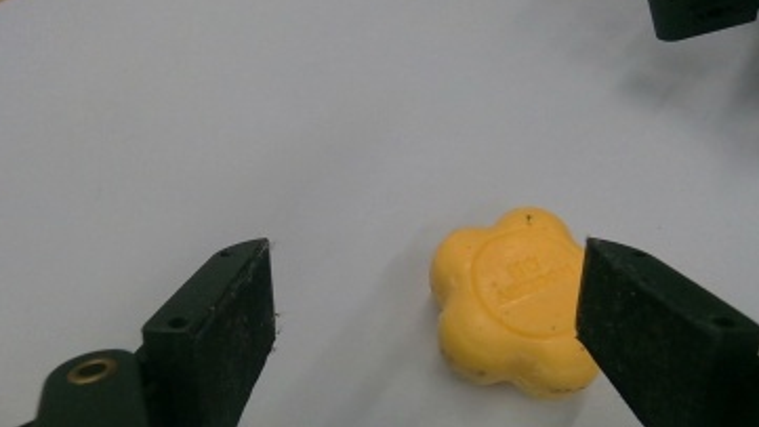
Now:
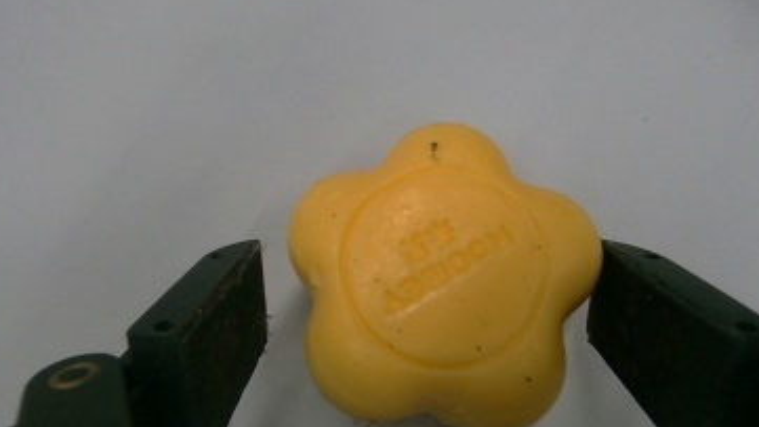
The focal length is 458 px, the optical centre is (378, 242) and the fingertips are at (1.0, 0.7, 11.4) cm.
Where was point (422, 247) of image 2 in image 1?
[520, 270]
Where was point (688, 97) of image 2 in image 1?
[689, 217]
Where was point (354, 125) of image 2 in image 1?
[462, 208]
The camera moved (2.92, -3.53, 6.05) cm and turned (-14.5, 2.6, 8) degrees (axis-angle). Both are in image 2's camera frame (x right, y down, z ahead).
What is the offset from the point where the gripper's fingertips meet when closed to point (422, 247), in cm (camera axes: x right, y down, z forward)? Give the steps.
Match in image 1: (520, 270)
Lens distortion: small
With the camera's turn undone = (520, 270) rotated by (14.5, -2.6, -8) degrees = (495, 135)
Shift in y = 135 - 247 = -112 px
Pixels from centre = 135 - 242 = -107 px
Depth = (focal length * move down - pixels from centre * move ahead) / shift = (458 * (-3.53) - (-107) * 6.05) / (-112) = (-1616.74 - (-647.35)) / (-112) = -969.39 / (-112) = 8.7 cm
Right of the camera = (x - centre x) * depth / focal length = (422 - 378) * 8.7 / 458 = 0.8 cm
Down from the camera = (y - centre y) * depth / focal length = (247 - 242) * 8.7 / 458 = 0.1 cm
Offset = (right, down, depth) - fingertips = (0.8, 0.1, 8.7) - (1.0, 0.7, 11.4) = (-0.2, -0.6, -2.7) cm
Between the fingers? maybe
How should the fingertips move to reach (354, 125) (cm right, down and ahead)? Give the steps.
Match in image 1: (462, 208)
Lens distortion: small
With the camera's turn undone = (462, 208) rotated by (14.5, -2.6, -8) degrees = (431, 77)
Shift in x = 431 - 354 = 77 px
Pixels from centre = 431 - 378 = 53 px
Depth = (focal length * move right - pixels from centre * move ahead) / shift = (458 * 2.92 - 53 * 6.05) / 77 = (1337.36 - 320.65) / 77 = 1016.71 / 77 = 13.2 cm
Right of the camera = (x - centre x) * depth / focal length = (354 - 378) * 13.2 / 458 = -0.7 cm
Down from the camera = (y - centre y) * depth / focal length = (125 - 242) * 13.2 / 458 = -3.4 cm
Offset = (right, down, depth) - fingertips = (-0.7, -3.4, 13.2) - (1.0, 0.7, 11.4) = (-1.7, -4.1, 1.8) cm
Between the fingers? no
